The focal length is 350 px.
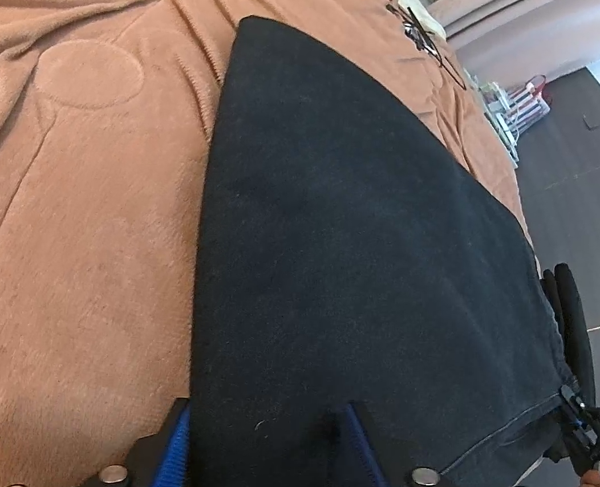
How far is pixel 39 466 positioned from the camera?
0.212 feet

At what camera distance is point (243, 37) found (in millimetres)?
191

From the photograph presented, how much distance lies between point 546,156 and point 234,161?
5.979 feet

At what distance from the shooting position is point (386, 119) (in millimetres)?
229

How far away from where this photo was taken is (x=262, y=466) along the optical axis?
0.325 ft

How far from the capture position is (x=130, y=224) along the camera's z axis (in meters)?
0.12

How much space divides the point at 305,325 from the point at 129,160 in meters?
0.10

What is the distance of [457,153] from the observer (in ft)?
1.54

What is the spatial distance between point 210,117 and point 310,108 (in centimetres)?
5.5

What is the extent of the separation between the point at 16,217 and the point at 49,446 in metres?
0.07

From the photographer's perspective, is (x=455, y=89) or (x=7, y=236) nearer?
(x=7, y=236)

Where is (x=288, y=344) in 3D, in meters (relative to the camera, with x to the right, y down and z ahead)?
(-0.004, 0.037, 0.123)

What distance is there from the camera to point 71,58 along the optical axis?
12.4cm

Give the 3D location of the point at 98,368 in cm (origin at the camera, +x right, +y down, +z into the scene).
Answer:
(-6.3, 3.7, 9.1)

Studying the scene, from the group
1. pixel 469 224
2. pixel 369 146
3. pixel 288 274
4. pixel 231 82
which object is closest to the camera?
pixel 288 274

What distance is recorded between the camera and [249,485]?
9.4 centimetres

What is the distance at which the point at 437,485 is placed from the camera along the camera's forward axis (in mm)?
63

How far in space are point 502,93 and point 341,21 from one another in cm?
132.0

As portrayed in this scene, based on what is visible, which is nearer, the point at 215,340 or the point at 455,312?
the point at 215,340

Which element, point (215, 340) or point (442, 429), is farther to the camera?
point (442, 429)

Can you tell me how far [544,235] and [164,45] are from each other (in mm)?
1656

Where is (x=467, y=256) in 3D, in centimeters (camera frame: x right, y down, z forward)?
(12.1, 0.5, 23.2)

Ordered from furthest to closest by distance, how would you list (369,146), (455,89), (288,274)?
(455,89)
(369,146)
(288,274)
